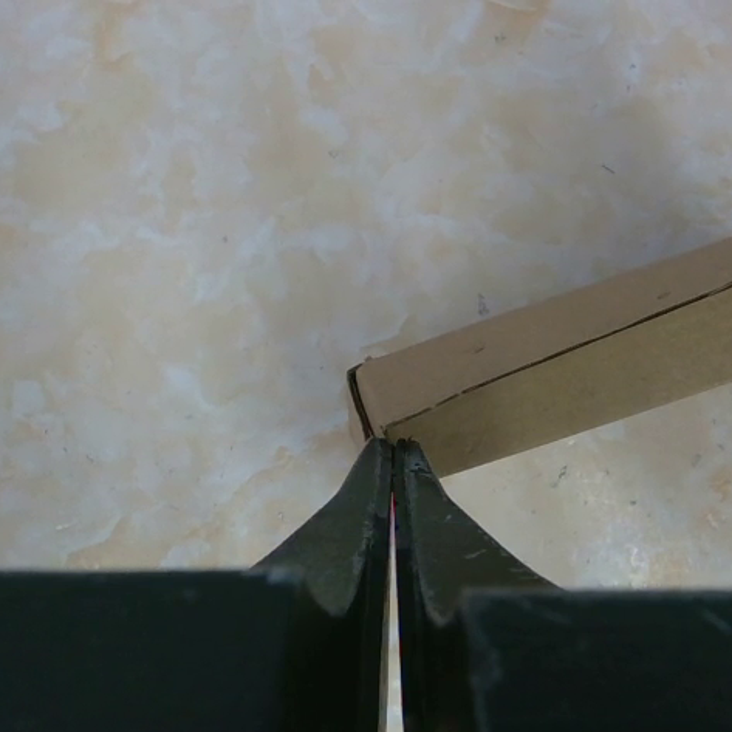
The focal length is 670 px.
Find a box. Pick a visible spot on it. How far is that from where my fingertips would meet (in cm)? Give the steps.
Where the fingertips would meet: at (394, 458), depth ~ 14.9 cm
Box: at (687, 333), depth ~ 15.7 cm
Ahead = object depth - fingertip depth = 15.7 - 14.9 = 0.8 cm
Right of the fingertips ~ 6.9 cm
Down from the fingertips ~ -2.8 cm
Distance = sqrt(ahead**2 + right**2 + down**2) = sqrt(0.8**2 + 6.9**2 + (-2.8)**2) = 7.5 cm
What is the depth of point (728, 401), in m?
0.299
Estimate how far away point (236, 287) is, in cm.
29.6
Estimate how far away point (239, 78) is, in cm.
31.2
